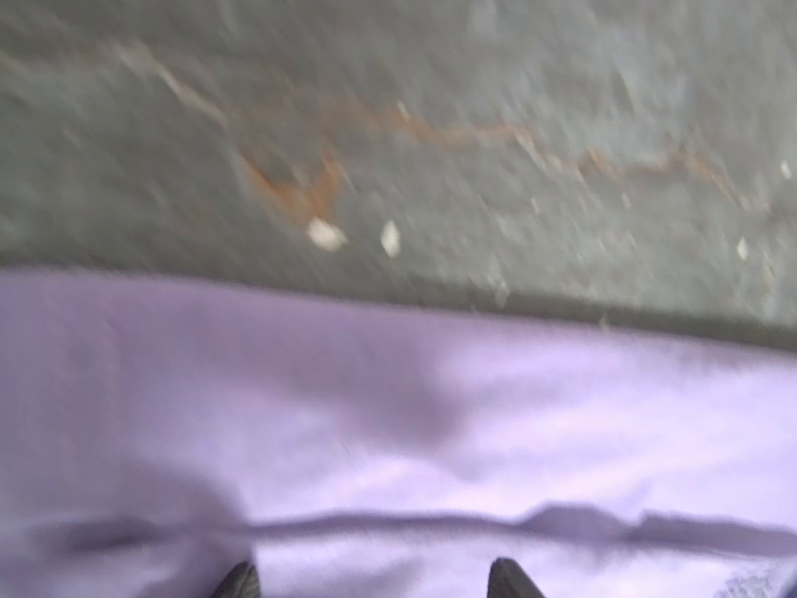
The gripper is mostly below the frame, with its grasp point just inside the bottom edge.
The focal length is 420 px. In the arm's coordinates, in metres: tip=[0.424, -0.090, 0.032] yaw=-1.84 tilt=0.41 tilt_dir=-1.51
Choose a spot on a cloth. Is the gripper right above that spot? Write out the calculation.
Cloth: at (165, 430)
Going straight down, the gripper lands at: (347, 543)
Error right in the picture ≈ -0.036 m
Error up in the picture ≈ 0.038 m
Picture right, in the arm's axes = (cos(yaw), sin(yaw)) = (cos(-1.84), sin(-1.84)) = (-0.266, -0.964)
Picture up, in the arm's axes = (-sin(yaw), cos(yaw)) = (0.964, -0.266)
Move = error right × picture right + error up × picture up = -0.036 × (-0.266, -0.964) + 0.038 × (0.964, -0.266) = (0.046, 0.025) m
Target = tip + move = (0.424, -0.090) + (0.046, 0.025) = (0.470, -0.065) m
Length of the move = √(0.046² + 0.025²) = 0.052 m
Lined up (within 0.02 m)? 0.052 ≥ 0.02, so no
